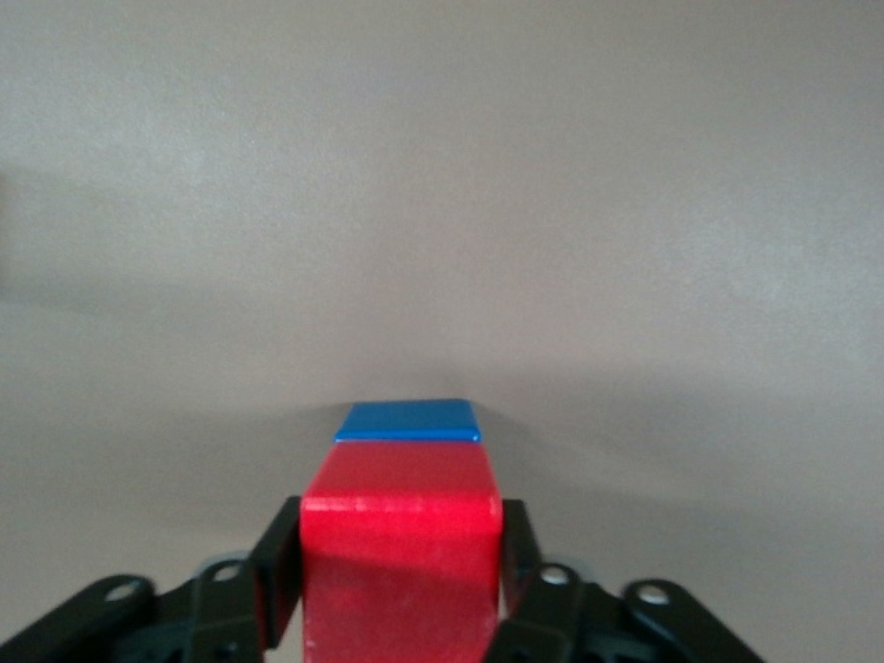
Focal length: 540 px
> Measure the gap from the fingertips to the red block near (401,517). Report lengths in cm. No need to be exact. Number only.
3
